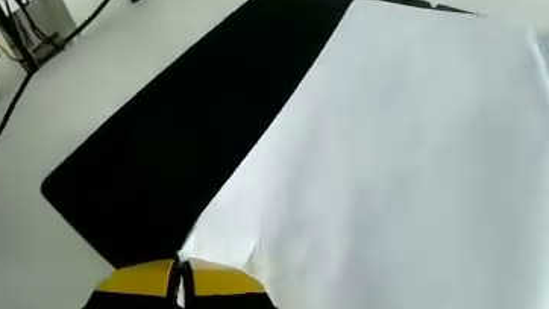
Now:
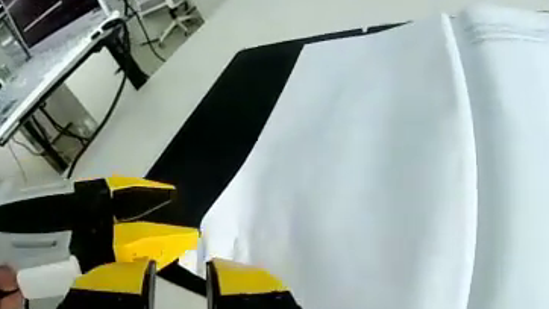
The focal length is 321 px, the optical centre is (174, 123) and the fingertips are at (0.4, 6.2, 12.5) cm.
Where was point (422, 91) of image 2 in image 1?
[513, 102]
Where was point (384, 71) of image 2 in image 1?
[460, 61]
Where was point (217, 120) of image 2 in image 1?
[236, 53]
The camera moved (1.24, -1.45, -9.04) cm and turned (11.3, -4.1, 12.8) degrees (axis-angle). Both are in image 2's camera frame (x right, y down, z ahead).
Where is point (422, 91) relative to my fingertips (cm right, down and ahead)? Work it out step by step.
In image 1: (513, 102)
Lens distortion: too large to triangulate
Depth by eye ≈ 19.1 cm
Right of the camera ≈ 19.0 cm
Down from the camera ≈ -2.5 cm
Offset = (right, down, depth) − fingertips = (19.0, -2.5, 19.1) − (0.4, 6.2, 12.5) = (18.6, -8.7, 6.6) cm
Would the fingertips close on that exact spot? no
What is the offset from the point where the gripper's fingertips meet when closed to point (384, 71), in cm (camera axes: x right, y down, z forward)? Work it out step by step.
In image 1: (460, 61)
Lens distortion: too large to triangulate
Depth by eye ≈ 23.8 cm
Right of the camera ≈ 18.6 cm
Down from the camera ≈ -4.6 cm
Offset = (right, down, depth) − fingertips = (18.6, -4.6, 23.8) − (0.4, 6.2, 12.5) = (18.2, -10.8, 11.3) cm
Would the fingertips close on that exact spot? no
